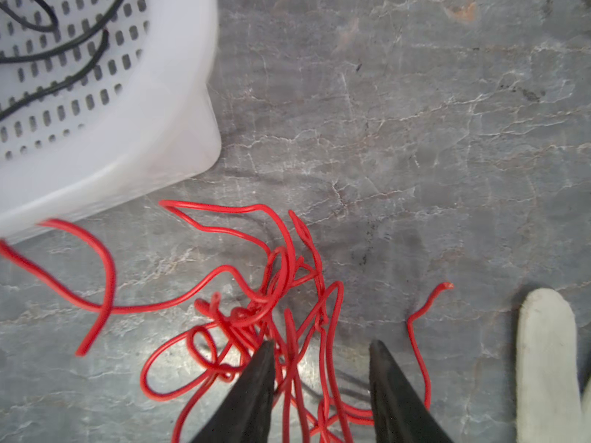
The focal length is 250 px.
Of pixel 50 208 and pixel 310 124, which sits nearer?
pixel 50 208

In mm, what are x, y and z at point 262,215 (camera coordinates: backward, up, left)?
(-156, 4, 19)

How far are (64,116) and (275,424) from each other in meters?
0.220

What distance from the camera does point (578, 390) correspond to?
4.99 inches

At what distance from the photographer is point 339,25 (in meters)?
0.156

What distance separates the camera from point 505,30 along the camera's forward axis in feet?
0.467

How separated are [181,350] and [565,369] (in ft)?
0.715

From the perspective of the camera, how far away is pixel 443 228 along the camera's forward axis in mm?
142

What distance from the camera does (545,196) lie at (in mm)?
135

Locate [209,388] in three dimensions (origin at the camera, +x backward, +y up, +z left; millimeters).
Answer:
(-153, -90, 48)

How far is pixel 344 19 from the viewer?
6.15 inches

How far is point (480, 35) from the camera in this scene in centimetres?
14.4

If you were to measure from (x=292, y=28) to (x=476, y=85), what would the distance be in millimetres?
123

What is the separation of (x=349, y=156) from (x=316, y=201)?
0.033m

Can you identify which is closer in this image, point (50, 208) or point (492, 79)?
point (50, 208)

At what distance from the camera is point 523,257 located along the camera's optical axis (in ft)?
0.442

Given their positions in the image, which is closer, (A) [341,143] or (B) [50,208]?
(B) [50,208]
